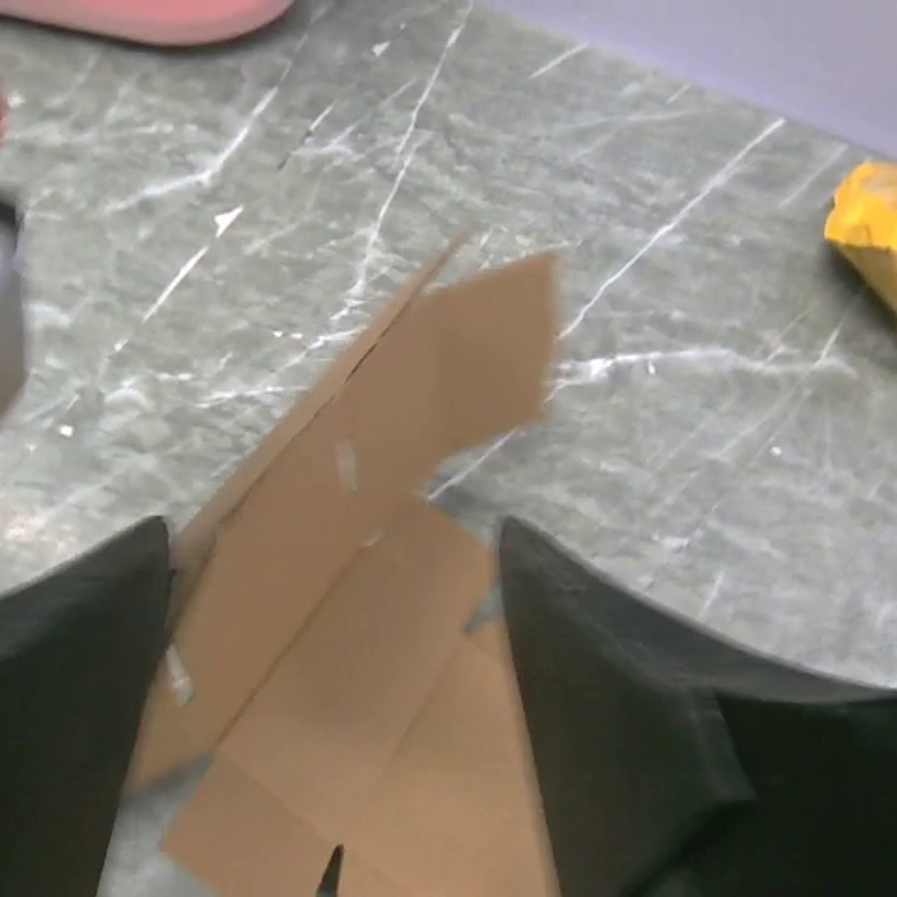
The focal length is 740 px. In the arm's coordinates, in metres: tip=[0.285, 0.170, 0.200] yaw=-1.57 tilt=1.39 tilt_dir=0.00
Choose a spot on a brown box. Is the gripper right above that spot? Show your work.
Brown box: pixel (357, 724)
Spot straight below the gripper: (336, 704)
Gap right in the image ≈ 0.009 m
Gap up in the image ≈ -0.007 m
Image right, in the arm's axes = (cos(yaw), sin(yaw)) = (cos(-1.57), sin(-1.57)) = (0.001, -1.000)
Image up, in the arm's axes = (-sin(yaw), cos(yaw)) = (1.000, 0.001)
Move = gap right × image right + gap up × image up = 0.009 × (0.001, -1.000) + (-0.007) × (1.000, 0.001) = (-0.007, -0.009) m
Goal = tip + move = (0.285, 0.170) + (-0.007, -0.009) = (0.278, 0.161) m
Length of the move = √((-0.007)² + (-0.009)²) = 0.011 m
Lined up (within 0.02 m)? 0.011 < 0.02, so yes
